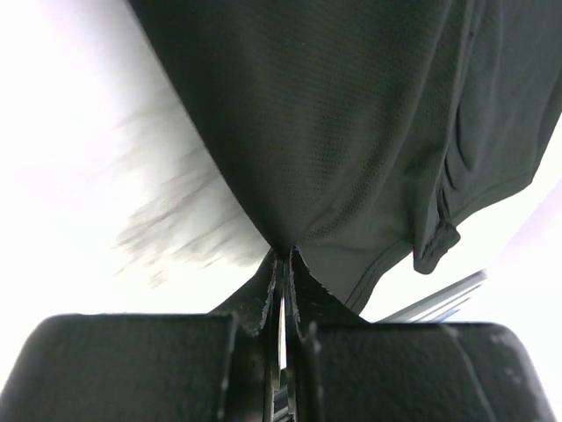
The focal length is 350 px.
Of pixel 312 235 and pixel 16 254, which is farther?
pixel 312 235

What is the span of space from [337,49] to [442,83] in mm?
63

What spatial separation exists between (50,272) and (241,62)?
7.6 centimetres

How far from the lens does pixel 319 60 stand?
0.098 m

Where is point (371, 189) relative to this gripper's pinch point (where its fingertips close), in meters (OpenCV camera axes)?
(0.039, -0.029, 0.001)

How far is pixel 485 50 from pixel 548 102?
11.4 cm

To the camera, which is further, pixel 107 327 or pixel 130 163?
pixel 130 163

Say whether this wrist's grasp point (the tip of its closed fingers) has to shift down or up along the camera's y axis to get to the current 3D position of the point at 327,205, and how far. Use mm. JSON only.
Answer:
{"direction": "up", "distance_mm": 22}

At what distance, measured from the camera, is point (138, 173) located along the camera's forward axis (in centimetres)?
9.0

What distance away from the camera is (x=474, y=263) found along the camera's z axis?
0.413m

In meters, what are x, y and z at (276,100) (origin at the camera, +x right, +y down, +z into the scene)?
(-0.003, -0.032, 0.098)

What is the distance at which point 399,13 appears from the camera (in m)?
0.104

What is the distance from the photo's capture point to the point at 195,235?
116 mm

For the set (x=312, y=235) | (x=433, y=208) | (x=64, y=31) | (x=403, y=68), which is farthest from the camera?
(x=433, y=208)

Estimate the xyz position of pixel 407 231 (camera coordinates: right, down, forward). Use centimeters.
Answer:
(7.5, 1.2, 21.4)

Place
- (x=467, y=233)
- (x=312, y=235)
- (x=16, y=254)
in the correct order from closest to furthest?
(x=16, y=254)
(x=312, y=235)
(x=467, y=233)

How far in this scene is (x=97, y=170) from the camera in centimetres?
8.3

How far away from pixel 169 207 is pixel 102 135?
0.030 metres

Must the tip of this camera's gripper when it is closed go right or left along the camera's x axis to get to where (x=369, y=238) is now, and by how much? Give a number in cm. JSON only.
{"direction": "right", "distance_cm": 4.8}

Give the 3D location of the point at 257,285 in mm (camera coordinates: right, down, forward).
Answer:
(-8, 21, 101)

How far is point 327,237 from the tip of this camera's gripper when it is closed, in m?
0.024

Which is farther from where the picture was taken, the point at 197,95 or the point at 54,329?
the point at 197,95

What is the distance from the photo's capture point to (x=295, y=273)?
0.365 feet

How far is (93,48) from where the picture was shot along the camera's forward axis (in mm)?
68

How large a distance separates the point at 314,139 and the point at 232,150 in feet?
0.097

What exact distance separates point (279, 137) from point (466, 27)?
8.4 centimetres

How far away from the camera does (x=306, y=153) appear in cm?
11.6
